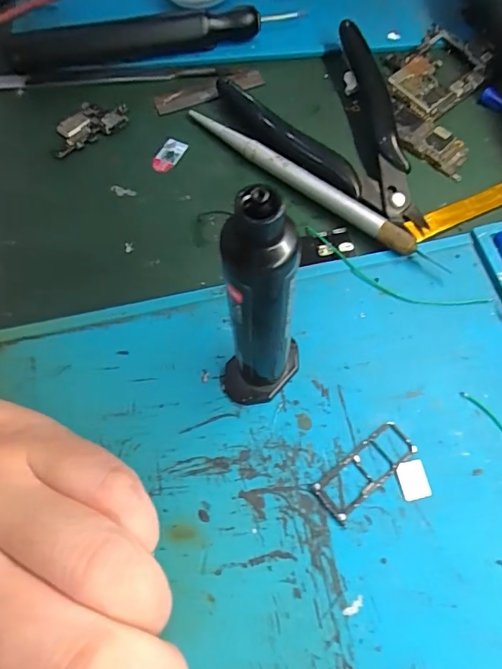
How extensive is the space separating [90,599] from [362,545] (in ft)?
0.281

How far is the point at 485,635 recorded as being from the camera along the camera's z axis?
0.131 m

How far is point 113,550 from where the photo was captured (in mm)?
104

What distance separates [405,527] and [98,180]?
0.643ft

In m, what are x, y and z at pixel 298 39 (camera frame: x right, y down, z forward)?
(0.025, -0.150, 0.242)

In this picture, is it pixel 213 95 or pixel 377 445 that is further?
pixel 213 95

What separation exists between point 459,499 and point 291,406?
66 millimetres

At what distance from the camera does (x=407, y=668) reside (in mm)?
128

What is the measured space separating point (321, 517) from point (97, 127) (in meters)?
0.204

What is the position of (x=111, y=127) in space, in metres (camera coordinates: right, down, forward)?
(-0.066, -0.098, 0.229)

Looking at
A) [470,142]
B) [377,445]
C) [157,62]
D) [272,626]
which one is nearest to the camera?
[272,626]

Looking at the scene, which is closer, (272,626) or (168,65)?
(272,626)

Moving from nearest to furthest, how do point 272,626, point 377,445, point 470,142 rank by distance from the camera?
point 272,626
point 377,445
point 470,142

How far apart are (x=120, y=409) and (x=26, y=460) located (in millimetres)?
45

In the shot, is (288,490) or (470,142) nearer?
(288,490)

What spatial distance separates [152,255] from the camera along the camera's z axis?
20.0 cm

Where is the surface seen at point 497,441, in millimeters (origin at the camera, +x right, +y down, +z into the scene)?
(89, 39, 157)

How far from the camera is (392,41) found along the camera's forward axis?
24.6cm

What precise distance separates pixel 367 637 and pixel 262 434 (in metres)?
0.072

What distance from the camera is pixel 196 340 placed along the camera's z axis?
0.588ft

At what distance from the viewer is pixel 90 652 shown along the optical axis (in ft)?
0.300

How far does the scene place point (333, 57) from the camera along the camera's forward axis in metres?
0.243

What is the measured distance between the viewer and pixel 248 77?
0.782 ft
